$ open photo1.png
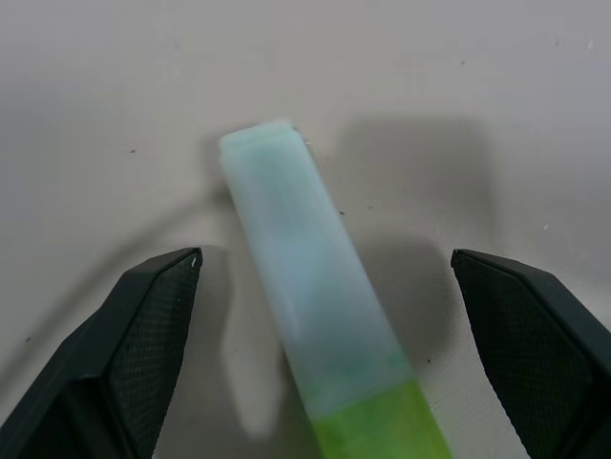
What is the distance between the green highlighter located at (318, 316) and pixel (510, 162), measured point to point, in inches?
roughly 3.1 inches
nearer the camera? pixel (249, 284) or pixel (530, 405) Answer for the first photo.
Going with pixel (530, 405).
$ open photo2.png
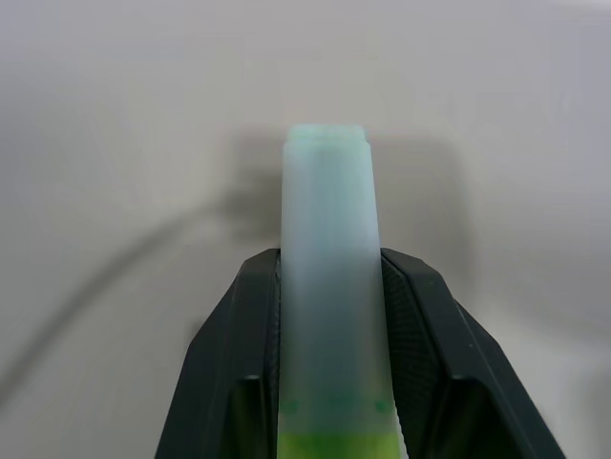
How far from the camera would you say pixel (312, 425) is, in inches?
The depth is 3.0 inches.
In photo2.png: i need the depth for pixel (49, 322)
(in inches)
About 3.9 inches.
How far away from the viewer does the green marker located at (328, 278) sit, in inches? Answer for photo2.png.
About 3.3 inches.
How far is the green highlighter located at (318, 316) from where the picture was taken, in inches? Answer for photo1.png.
The camera is 3.3 inches from the green highlighter located at (318, 316).
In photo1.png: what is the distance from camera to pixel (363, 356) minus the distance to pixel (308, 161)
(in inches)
-1.0 inches.
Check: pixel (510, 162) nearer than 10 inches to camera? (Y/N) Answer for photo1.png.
Y
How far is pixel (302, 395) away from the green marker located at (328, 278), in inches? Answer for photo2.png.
Roughly 1.0 inches in a straight line.
